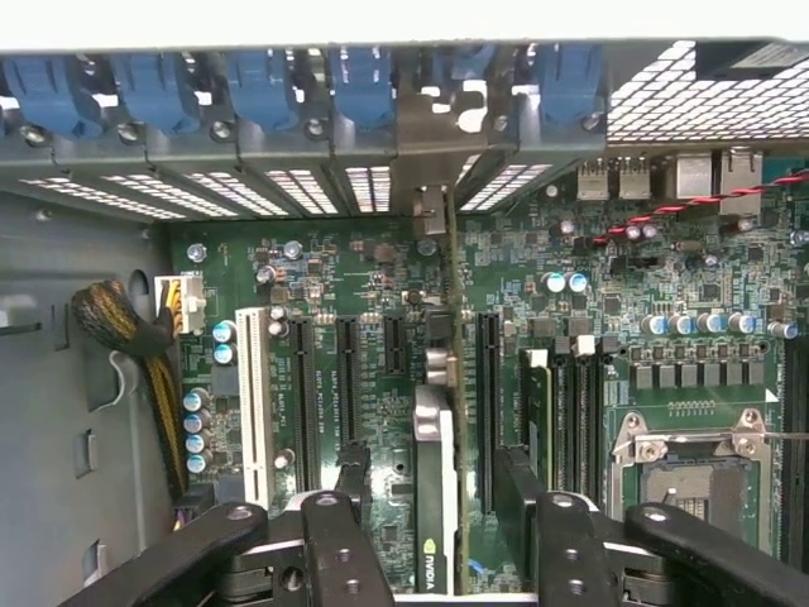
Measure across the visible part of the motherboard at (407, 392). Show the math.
True span ≈ 27.0 cm
Edge pixels: (186, 409), (785, 365)
Span in the image = √((785 − 186)² + (409 − 365)²) = 601 px
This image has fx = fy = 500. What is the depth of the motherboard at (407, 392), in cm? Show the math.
Distance from the camera = focal length × true span / span in the image = 500 × 27.0 / 601 = 22.5 cm
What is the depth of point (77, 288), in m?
0.159
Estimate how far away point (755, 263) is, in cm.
22.4
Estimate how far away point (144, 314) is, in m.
0.202
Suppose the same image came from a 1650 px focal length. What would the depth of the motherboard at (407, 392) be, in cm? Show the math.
Distance from the camera = focal length × true span / span in the image = 1650 × 27.0 / 601 = 74.1 cm
